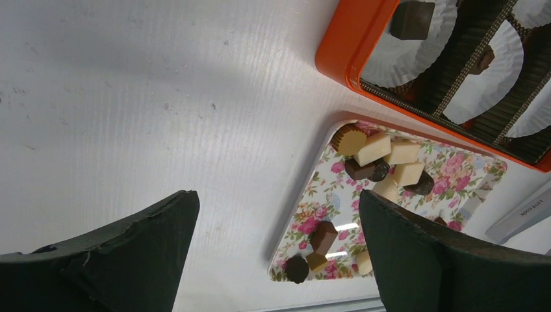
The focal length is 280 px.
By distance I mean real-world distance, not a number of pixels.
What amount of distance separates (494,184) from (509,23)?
225 millimetres

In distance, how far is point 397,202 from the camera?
0.35m

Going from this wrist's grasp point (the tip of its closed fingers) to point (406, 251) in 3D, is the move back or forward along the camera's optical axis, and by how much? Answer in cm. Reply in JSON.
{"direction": "back", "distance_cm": 5.7}

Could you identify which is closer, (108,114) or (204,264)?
(108,114)

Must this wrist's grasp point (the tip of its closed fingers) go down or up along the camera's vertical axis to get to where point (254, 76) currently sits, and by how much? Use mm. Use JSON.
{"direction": "up", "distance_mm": 82}

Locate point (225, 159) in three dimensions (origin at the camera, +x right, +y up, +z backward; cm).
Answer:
(-4.7, -0.1, -24.7)

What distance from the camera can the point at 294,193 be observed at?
29.3cm

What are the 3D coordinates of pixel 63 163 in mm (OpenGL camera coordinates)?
(-160, -4, -206)

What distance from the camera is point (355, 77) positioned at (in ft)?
0.60

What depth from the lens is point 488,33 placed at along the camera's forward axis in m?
0.21

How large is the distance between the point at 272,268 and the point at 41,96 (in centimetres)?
27.2

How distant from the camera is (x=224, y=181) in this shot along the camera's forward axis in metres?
0.26

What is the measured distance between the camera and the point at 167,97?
0.676 feet

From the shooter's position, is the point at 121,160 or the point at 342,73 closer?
the point at 342,73

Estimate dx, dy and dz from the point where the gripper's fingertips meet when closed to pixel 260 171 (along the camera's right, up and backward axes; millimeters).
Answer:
(-16, 6, -117)

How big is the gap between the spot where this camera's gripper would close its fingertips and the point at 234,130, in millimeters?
103

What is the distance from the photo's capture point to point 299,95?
0.24m

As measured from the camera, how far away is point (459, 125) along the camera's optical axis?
304 mm

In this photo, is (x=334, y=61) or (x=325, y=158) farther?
(x=325, y=158)

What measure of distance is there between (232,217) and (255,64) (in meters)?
0.15

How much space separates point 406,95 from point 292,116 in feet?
0.36

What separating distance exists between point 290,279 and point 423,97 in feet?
0.80

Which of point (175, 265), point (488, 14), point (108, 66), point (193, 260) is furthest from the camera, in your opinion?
point (193, 260)

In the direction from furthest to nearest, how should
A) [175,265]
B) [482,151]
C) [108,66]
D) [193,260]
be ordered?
[482,151], [193,260], [108,66], [175,265]

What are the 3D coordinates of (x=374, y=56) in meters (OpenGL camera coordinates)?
(0.079, 0.086, -0.234)

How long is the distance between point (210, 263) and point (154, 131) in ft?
0.54

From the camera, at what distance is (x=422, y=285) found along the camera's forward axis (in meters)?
0.08
